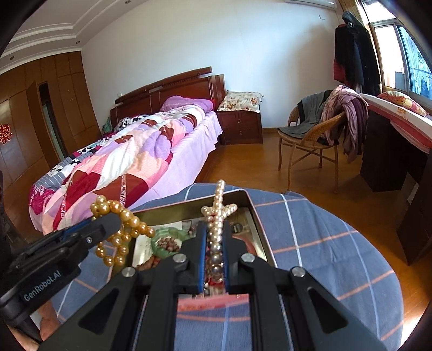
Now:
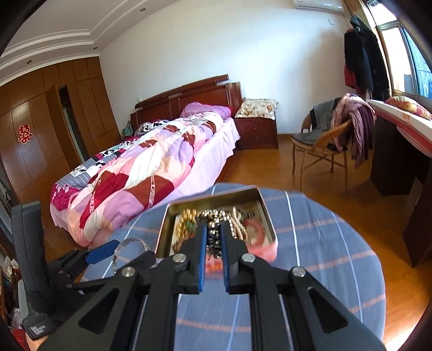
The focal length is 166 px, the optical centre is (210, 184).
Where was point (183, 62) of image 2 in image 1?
[165, 55]
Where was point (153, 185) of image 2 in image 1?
[124, 186]
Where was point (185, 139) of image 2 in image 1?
[162, 133]
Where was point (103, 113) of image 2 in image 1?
[83, 109]
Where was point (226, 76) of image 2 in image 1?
[209, 68]
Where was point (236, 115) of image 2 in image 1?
[219, 109]
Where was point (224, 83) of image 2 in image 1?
[207, 76]
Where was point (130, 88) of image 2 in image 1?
[111, 83]
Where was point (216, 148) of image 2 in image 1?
[197, 143]
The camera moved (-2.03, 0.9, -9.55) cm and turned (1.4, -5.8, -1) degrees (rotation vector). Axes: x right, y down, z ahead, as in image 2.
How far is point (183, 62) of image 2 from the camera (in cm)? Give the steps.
In image 1: (165, 55)
Lens distortion: too large to triangulate
Depth ~ 204.3 cm
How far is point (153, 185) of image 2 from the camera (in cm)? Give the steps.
In image 1: (124, 186)
Lens distortion: too large to triangulate
Depth ~ 71.4 cm
